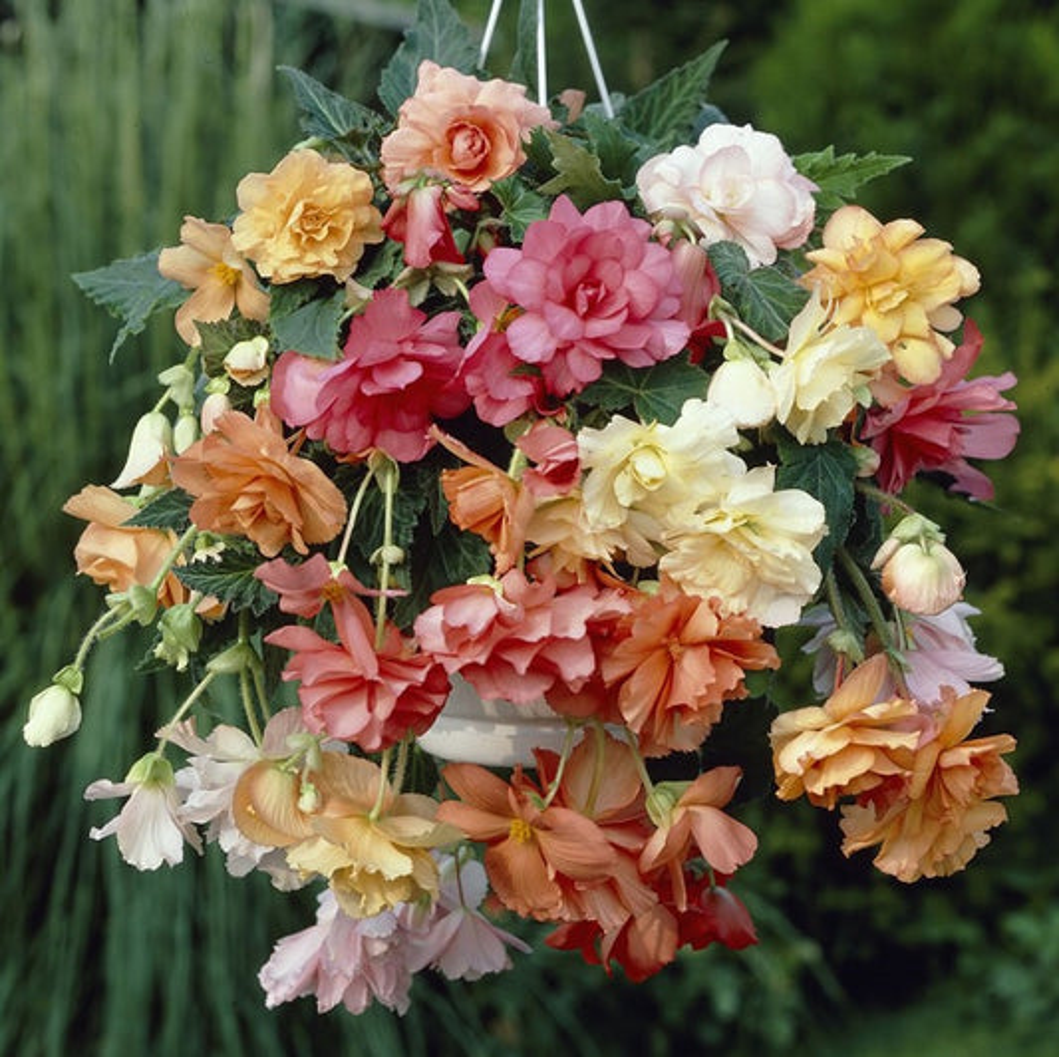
est. length of the coral begonia flower @ [525, 841]: 0.089 m
est. length of the white begonia flower @ [732, 191]: 0.088 m
est. length of the salmon begonia flower @ [936, 797]: 0.095 m
est. length of the peach begonia flower @ [346, 829]: 0.099 m
the pink begonia flower @ [589, 295] width across: 0.099 m
